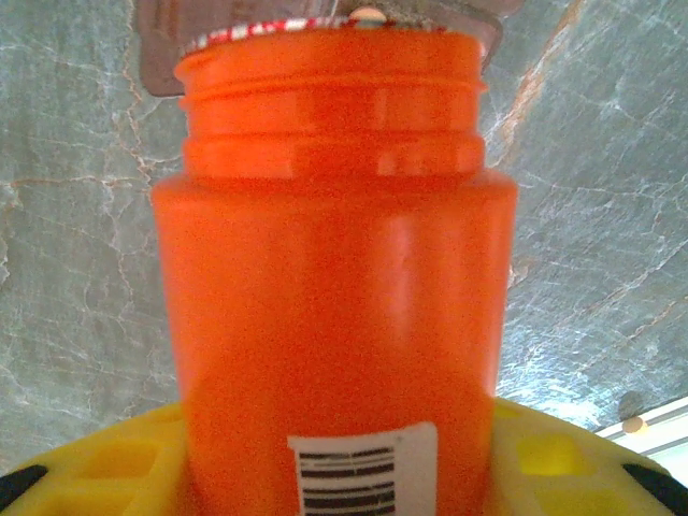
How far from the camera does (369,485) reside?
5.8 centimetres

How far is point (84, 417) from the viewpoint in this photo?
9.76 inches

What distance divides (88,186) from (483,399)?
0.475 feet

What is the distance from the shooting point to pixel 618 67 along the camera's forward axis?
4.47 inches

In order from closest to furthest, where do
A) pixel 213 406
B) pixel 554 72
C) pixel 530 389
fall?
pixel 213 406
pixel 554 72
pixel 530 389

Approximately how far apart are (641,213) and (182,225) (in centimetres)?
15.1

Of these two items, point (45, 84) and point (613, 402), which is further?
point (613, 402)

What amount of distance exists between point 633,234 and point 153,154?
16.7 centimetres

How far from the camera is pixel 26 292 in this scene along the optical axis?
18.3 cm

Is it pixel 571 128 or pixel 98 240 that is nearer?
pixel 571 128

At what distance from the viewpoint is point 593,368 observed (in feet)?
0.64

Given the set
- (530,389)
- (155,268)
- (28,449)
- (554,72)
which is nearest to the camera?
(554,72)

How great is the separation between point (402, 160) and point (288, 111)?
1.5 cm

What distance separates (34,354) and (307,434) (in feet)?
0.71

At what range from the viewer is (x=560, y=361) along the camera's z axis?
0.633ft

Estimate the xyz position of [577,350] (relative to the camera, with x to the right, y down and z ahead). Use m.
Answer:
(0.107, 0.041, 0.187)

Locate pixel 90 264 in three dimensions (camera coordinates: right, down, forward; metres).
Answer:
(-0.100, 0.002, 0.170)

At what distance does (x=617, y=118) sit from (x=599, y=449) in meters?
0.10

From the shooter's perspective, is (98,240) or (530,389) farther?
(530,389)

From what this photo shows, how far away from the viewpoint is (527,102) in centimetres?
12.1

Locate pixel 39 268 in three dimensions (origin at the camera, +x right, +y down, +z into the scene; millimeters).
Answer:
(-123, 4, 173)

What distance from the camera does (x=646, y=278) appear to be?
0.16 meters

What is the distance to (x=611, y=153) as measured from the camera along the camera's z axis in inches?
5.09
